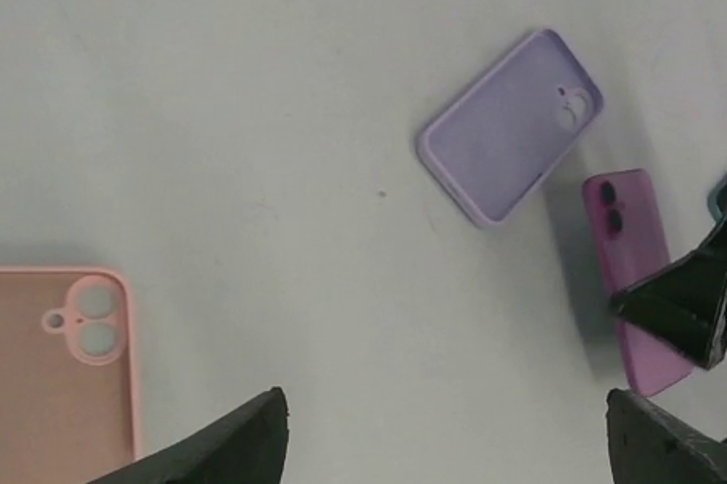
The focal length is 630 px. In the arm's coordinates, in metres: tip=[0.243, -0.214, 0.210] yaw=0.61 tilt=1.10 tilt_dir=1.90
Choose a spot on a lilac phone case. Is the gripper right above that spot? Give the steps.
Lilac phone case: pixel (501, 138)
Where the gripper would land: (262, 415)
Error right in the image ~ 0.145 m
Error up in the image ~ 0.180 m
Image right, in the arm's axes = (cos(yaw), sin(yaw)) = (cos(0.61), sin(0.61)) = (0.820, 0.573)
Image up, in the arm's axes = (-sin(yaw), cos(yaw)) = (-0.573, 0.820)
Move = error right * image right + error up * image up = 0.145 * (0.820, 0.573) + 0.180 * (-0.573, 0.820) = (0.016, 0.231) m
New position = tip + move = (0.243, -0.214) + (0.016, 0.231) = (0.259, 0.017) m
Distance to move = sqrt(0.016**2 + 0.231**2) = 0.232 m
Lined up (within 0.02 m)? 0.232 >= 0.02, so no
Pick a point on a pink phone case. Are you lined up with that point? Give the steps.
Pink phone case: pixel (37, 411)
Where the gripper would land: (262, 415)
Error right in the image ~ -0.098 m
Error up in the image ~ 0.001 m
Image right, in the arm's axes = (cos(yaw), sin(yaw)) = (cos(0.61), sin(0.61)) = (0.820, 0.573)
Image up, in the arm's axes = (-sin(yaw), cos(yaw)) = (-0.573, 0.820)
Move = error right * image right + error up * image up = -0.098 * (0.820, 0.573) + 0.001 * (-0.573, 0.820) = (-0.081, -0.055) m
New position = tip + move = (0.243, -0.214) + (-0.081, -0.055) = (0.162, -0.269) m
Distance to move = sqrt((-0.081)**2 + (-0.055)**2) = 0.098 m
Lined up (within 0.02 m)? 0.098 >= 0.02, so no
